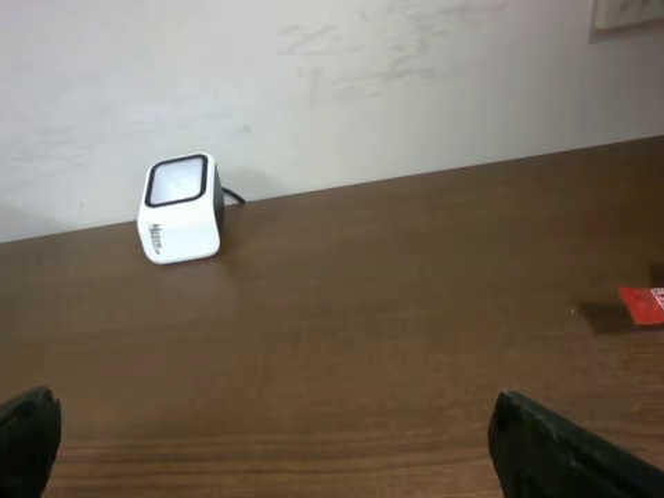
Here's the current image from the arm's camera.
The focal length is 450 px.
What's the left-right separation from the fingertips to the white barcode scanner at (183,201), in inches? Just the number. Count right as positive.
-4.1
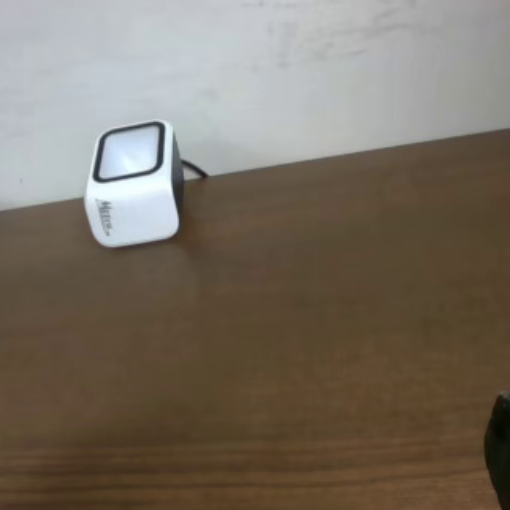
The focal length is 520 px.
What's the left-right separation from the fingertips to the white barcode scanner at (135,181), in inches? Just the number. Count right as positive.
-4.0
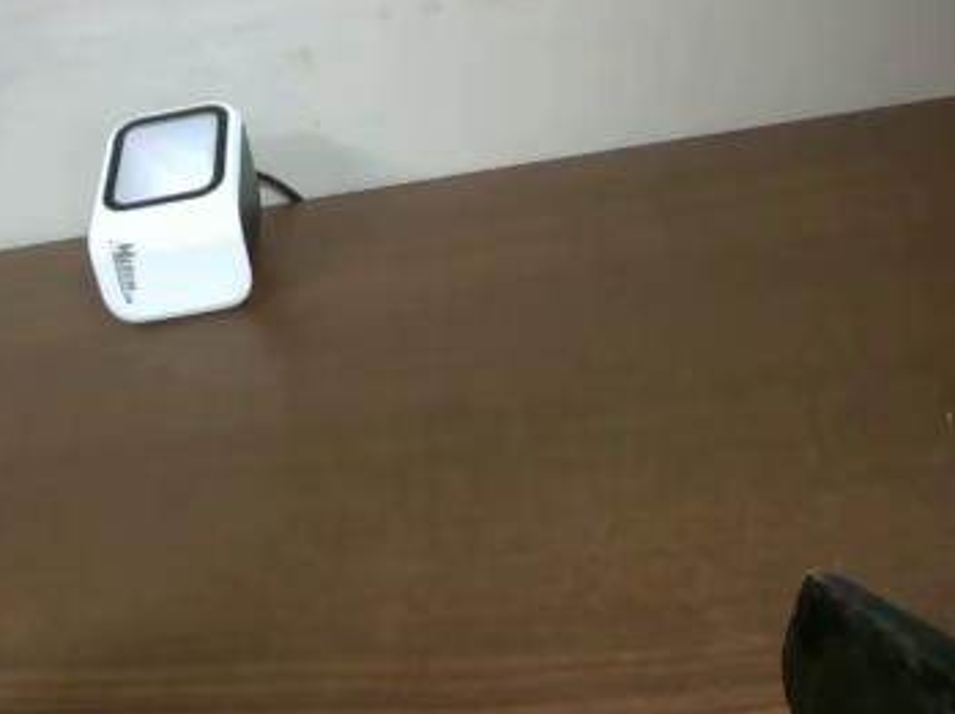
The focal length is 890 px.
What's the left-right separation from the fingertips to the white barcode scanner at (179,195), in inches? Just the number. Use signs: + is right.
-4.1
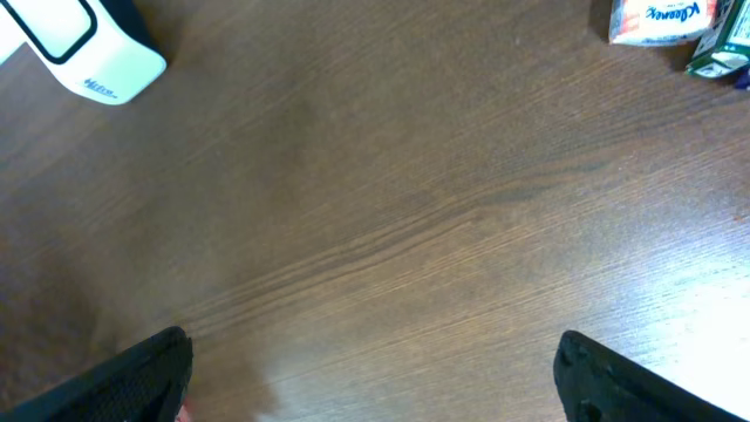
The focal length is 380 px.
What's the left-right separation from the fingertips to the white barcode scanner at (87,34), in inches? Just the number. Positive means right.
-10.3
